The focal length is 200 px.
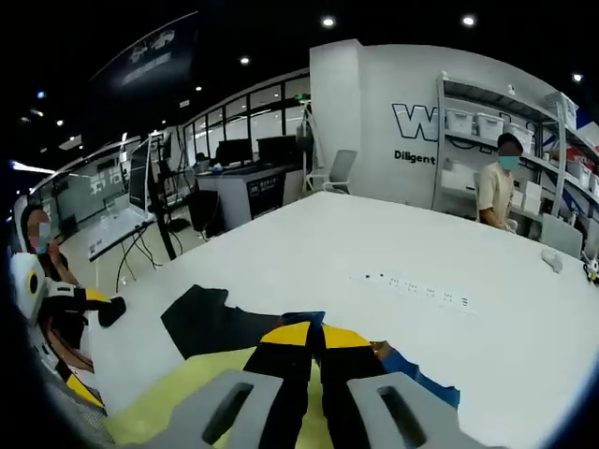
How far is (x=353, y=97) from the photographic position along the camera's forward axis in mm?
1940

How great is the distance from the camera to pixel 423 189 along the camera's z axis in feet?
6.978

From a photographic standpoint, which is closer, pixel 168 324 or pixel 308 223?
pixel 168 324

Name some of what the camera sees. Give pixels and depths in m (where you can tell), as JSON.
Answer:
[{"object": "white power strip", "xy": [412, 285], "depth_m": 0.369}, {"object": "standing person", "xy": [495, 192]}, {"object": "flat dark sleeve", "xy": [211, 323], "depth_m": 0.286}]

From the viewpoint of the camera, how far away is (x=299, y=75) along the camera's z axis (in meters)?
2.645

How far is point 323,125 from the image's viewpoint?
2.246 m

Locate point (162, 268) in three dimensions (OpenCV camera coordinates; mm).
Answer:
(-417, 97, 437)

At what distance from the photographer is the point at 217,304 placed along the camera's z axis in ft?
1.066

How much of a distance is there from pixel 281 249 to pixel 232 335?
0.948ft

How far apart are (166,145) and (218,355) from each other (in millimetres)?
2914

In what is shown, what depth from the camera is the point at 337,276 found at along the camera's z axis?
0.416m

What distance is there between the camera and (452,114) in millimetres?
1223

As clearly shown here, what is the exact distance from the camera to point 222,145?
2.367 meters

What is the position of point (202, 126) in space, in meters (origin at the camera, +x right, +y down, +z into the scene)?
(-3.150, -3.151, 4.519)

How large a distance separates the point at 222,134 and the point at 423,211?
508.2 centimetres

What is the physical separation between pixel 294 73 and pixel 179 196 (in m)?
3.509

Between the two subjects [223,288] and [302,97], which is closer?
[223,288]

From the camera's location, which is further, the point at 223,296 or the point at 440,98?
the point at 440,98
